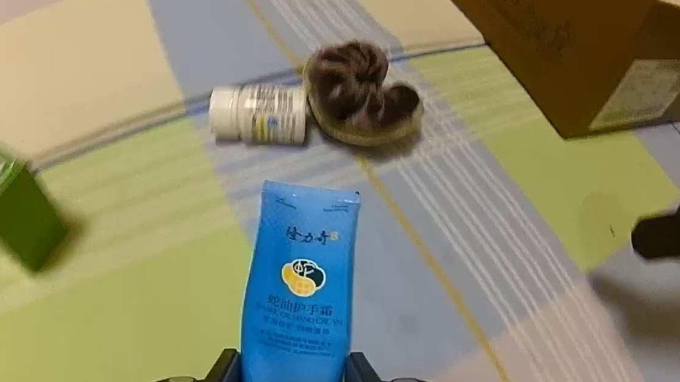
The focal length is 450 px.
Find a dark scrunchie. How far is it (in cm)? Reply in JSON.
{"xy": [359, 89], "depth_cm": 20.7}
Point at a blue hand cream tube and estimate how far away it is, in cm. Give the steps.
Pixel: (300, 292)
Opposite edges: (241, 331), (349, 339)
Apparent size = √((349 − 241)² + (339 − 331)²) = 108 px
True size ≈ 4.0 cm
Distance = focal length × true size ÷ apparent size = 450 × 4.0 ÷ 108 = 16.7 cm
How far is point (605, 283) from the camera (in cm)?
20.2
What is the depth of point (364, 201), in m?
0.21
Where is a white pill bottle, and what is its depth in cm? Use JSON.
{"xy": [259, 113], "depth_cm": 21.1}
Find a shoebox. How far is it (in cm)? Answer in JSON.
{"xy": [549, 2], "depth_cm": 21.9}
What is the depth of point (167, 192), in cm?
21.0
